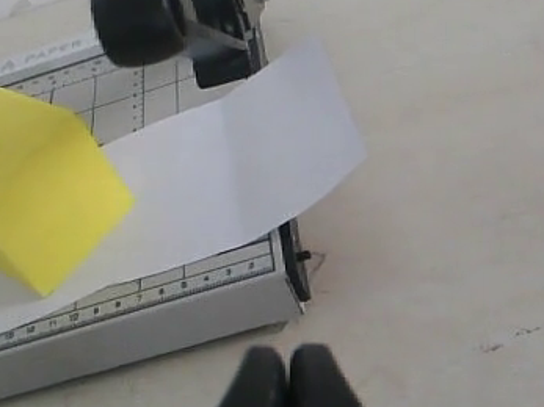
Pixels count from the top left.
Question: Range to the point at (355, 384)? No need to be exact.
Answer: Close to 32cm.

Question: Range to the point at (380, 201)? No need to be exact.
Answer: Close to 38cm.

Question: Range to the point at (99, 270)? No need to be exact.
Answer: Close to 35cm.

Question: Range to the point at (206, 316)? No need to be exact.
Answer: Close to 33cm.

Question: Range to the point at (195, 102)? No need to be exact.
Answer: Close to 41cm.

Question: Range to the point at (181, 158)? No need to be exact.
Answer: Close to 38cm.

